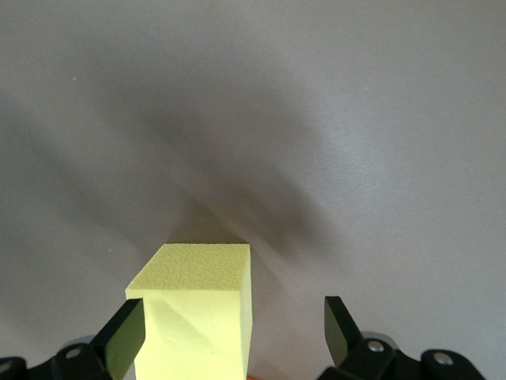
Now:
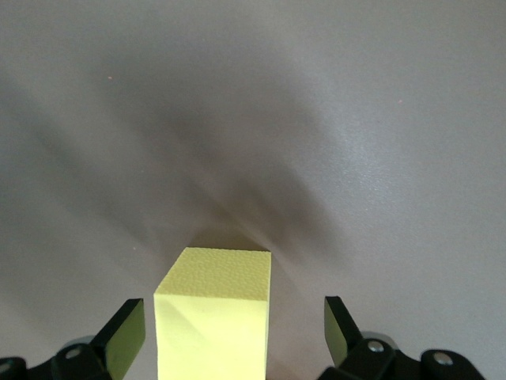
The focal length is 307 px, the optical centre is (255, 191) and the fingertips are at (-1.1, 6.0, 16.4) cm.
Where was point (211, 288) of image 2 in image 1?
[185, 281]
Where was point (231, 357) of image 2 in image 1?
[205, 351]
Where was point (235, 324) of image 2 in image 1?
[208, 316]
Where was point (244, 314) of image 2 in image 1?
[217, 305]
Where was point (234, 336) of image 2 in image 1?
[208, 328]
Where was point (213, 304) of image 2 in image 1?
[184, 296]
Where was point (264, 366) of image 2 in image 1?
[244, 361]
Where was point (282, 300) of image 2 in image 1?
[266, 296]
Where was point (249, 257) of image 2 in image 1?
[226, 250]
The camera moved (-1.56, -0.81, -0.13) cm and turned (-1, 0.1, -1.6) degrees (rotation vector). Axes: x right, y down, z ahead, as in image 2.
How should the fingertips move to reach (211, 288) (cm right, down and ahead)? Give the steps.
Match in image 1: (185, 281)
Lens distortion: small
Without the rotation = (185, 281) rotated by (1, -0.1, 1.6) degrees = (182, 273)
Disparity in x = 182 - 211 = -29 px
Pixels from centre = 182 - 255 = -73 px
Depth = (focal length * move right - pixels from centre * move ahead) / disparity = (307 * (-1.56) - (-73) * (-0.13)) / (-29) = (-478.92 - 9.49) / (-29) = -488.41 / (-29) = 16.8 cm
Right of the camera = (x - centre x) * depth / focal length = (211 - 255) * 16.8 / 307 = -2.4 cm
Down from the camera = (y - centre y) * depth / focal length = (288 - 191) * 16.8 / 307 = 5.3 cm
Offset = (right, down, depth) - fingertips = (-2.4, 5.3, 16.8) - (-1.1, 6.0, 16.4) = (-1.3, -0.7, 0.4) cm
Would closing now pinch that exact spot? maybe
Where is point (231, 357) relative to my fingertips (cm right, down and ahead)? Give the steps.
Match in image 1: (205, 351)
Lens distortion: small
Without the rotation = (205, 351) rotated by (1, -0.1, 1.6) degrees = (201, 343)
Disparity in x = 201 - 231 = -30 px
Pixels from centre = 201 - 255 = -54 px
Depth = (focal length * move right - pixels from centre * move ahead) / disparity = (307 * (-1.56) - (-54) * (-0.13)) / (-30) = (-478.92 - 7.02) / (-30) = -485.94 / (-30) = 16.2 cm
Right of the camera = (x - centre x) * depth / focal length = (231 - 255) * 16.2 / 307 = -1.3 cm
Down from the camera = (y - centre y) * depth / focal length = (357 - 191) * 16.2 / 307 = 8.8 cm
Offset = (right, down, depth) - fingertips = (-1.3, 8.8, 16.2) - (-1.1, 6.0, 16.4) = (-0.2, 2.8, -0.2) cm
Would closing now pinch that exact spot? no
